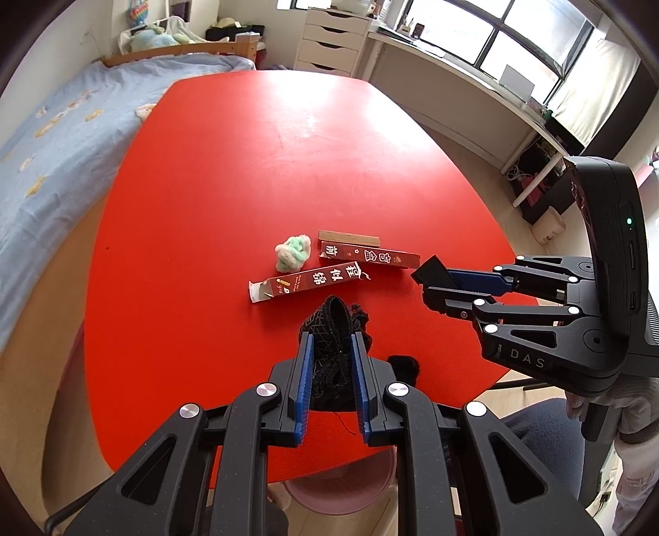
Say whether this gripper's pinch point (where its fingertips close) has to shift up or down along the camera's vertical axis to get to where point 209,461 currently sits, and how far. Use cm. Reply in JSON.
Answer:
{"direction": "down", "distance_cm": 2.3}

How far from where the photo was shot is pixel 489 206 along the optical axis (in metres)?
1.29

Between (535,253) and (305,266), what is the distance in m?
1.65

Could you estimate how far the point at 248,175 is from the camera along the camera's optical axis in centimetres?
25.3

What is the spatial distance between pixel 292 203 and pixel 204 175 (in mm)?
109

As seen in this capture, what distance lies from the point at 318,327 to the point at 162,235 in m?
0.18

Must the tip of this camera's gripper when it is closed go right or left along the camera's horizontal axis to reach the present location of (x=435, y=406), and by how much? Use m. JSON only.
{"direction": "right", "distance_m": 0.033}

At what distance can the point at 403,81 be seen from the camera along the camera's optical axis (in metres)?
1.39

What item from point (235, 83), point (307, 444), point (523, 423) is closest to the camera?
point (307, 444)

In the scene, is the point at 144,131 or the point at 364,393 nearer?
the point at 364,393

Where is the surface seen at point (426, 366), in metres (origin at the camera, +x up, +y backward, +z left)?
(-0.073, -0.194, -0.078)

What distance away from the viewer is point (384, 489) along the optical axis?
33.7 cm

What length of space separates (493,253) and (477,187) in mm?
1396

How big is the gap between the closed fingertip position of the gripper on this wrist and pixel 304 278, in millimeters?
73

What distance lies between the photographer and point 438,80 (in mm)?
1285

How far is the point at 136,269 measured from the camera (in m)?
0.17

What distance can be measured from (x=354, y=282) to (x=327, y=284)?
0.03 meters

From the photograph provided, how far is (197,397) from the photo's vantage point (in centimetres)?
14.3

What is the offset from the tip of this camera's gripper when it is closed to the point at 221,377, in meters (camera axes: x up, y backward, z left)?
(-0.033, -0.024, 0.077)

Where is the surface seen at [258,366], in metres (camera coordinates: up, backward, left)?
(-0.061, -0.165, 0.052)

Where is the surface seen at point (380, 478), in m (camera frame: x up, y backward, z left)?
(-0.378, -0.368, -0.091)

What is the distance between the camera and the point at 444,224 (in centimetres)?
29.1

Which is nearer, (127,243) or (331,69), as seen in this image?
(127,243)

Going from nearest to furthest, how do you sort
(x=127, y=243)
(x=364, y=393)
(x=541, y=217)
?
(x=364, y=393) → (x=127, y=243) → (x=541, y=217)

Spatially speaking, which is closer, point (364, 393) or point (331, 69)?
point (364, 393)

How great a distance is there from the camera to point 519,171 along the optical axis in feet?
4.83

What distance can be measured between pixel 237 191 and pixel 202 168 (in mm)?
65
